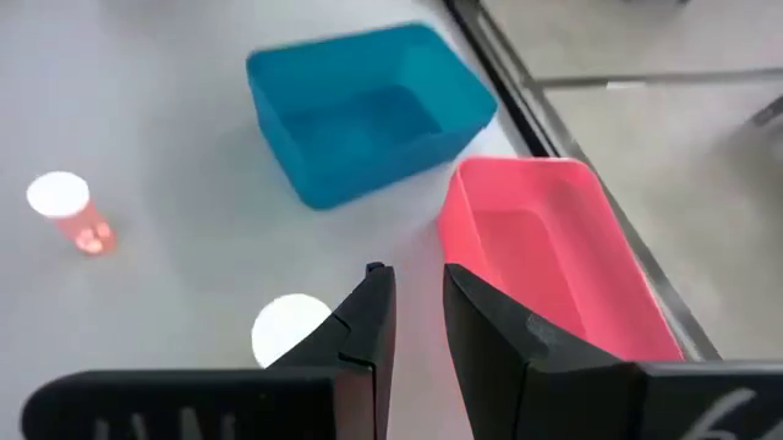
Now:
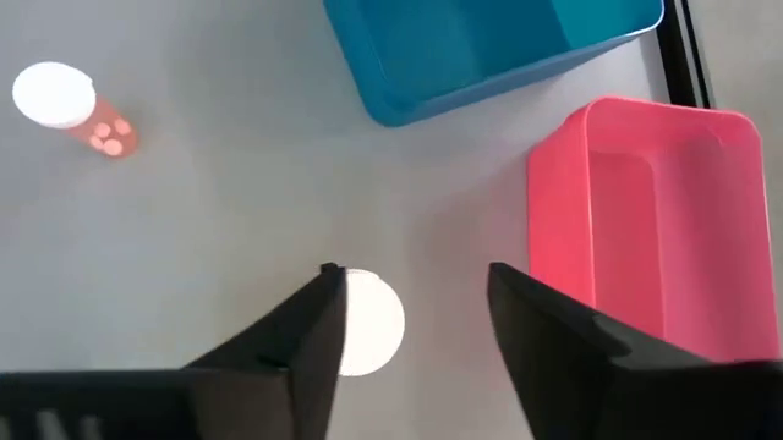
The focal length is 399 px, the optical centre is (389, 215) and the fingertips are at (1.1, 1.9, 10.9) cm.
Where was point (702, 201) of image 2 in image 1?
[578, 232]
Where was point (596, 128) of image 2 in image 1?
[475, 187]
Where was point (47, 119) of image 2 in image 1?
[49, 211]
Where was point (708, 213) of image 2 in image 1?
[585, 240]
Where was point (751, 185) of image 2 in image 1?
[604, 212]
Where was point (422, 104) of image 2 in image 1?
[339, 180]
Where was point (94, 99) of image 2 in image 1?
[89, 196]
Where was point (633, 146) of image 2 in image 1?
[516, 201]
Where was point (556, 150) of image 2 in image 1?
[451, 207]
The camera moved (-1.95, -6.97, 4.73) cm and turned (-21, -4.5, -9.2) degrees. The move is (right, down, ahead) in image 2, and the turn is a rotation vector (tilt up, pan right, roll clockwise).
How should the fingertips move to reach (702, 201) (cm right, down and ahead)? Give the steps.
Same point in image 1: (578, 232)
Lens distortion: small
With the camera's turn undone = (578, 232) rotated by (21, 4.5, 9.2) degrees = (633, 116)
Shift in y = 116 - 201 = -85 px
Pixels from centre = 116 - 215 = -99 px
Depth = (focal length · move down - pixels from centre · move ahead) / shift = (399 · (-6.97) - (-99) · 4.73) / (-85) = (-2781.03 - (-468.27)) / (-85) = -2312.76 / (-85) = 27.2 cm
Right of the camera ≈ 21.7 cm
Down from the camera ≈ -1.0 cm
From the fingertips = (right, down, depth) - fingertips = (21.7, -1.0, 27.2) - (1.1, 1.9, 10.9) = (20.6, -2.9, 16.3) cm
Between the fingers? no
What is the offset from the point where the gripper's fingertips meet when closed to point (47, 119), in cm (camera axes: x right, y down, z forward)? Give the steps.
Same point in image 1: (49, 211)
Lens distortion: small
With the camera's turn undone = (49, 211) rotated by (21, 4.5, 9.2) degrees = (87, 7)
Shift in y = 7 - 119 = -112 px
Pixels from centre = 7 - 215 = -208 px
Depth = (focal length · move down - pixels from centre · move ahead) / shift = (399 · (-6.97) - (-208) · 4.73) / (-112) = (-2781.03 - (-983.84)) / (-112) = -1797.19 / (-112) = 16.0 cm
Right of the camera ≈ -13.9 cm
Down from the camera ≈ -4.0 cm
From the fingertips = (right, down, depth) - fingertips = (-13.9, -4.0, 16.0) - (1.1, 1.9, 10.9) = (-15.0, -5.9, 5.1) cm
Between the fingers? no
